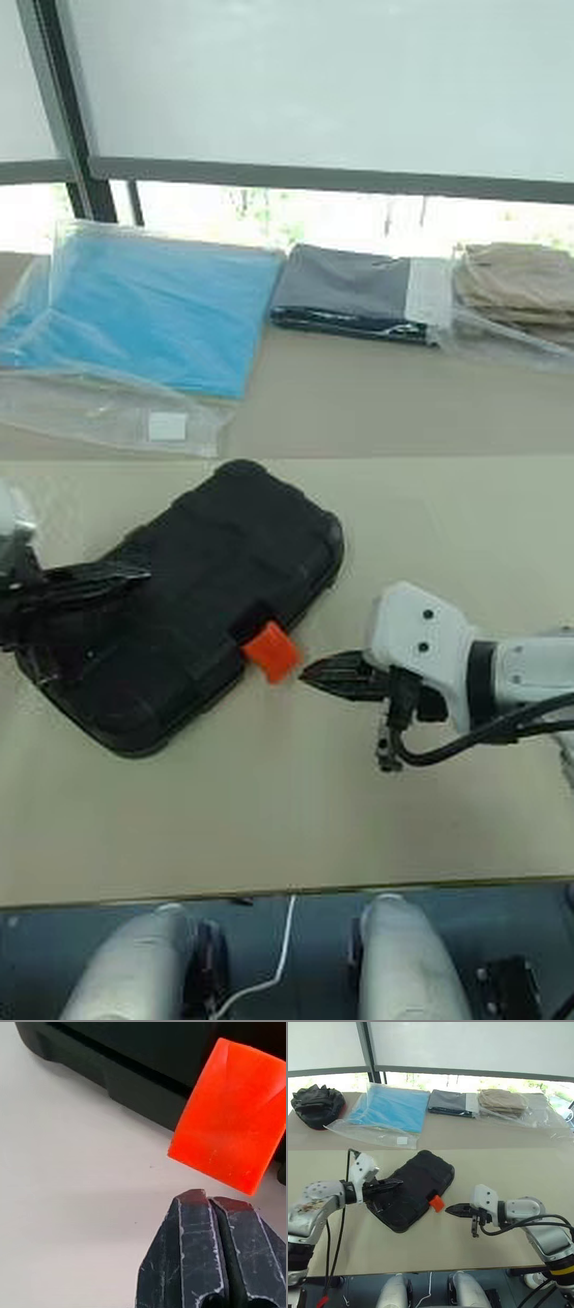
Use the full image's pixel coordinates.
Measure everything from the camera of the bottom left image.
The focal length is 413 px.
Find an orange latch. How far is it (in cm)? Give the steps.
Pixel: (240, 1115)
Edges: (208, 1175), (266, 1054)
Span in the image = √((266 - 208)² + (1175 - 1054)²) = 134 px
Physical span ≈ 3.4 cm
Depth = focal length · physical span / span in the image = 413 · 3.4 / 134 = 10.5 cm
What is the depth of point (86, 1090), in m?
0.172
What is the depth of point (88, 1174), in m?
0.150
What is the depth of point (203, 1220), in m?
0.079
